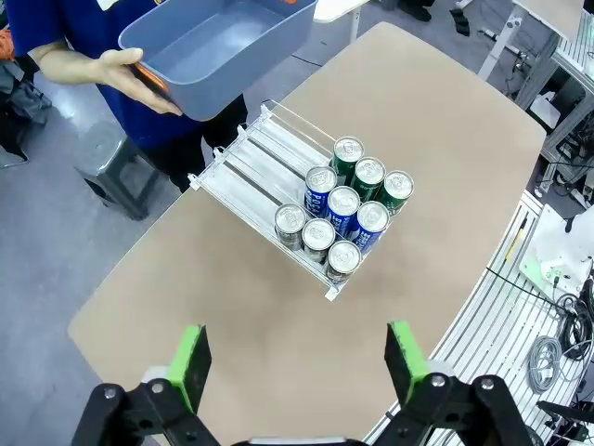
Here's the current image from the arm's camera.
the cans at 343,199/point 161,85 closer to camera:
point 161,85
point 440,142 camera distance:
72.1 centimetres
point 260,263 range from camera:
63.7 centimetres
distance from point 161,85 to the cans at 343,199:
32.0 centimetres
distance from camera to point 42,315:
141.5 centimetres
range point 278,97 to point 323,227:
157.5 centimetres
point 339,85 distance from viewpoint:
77.3 centimetres
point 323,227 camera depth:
52.5 centimetres
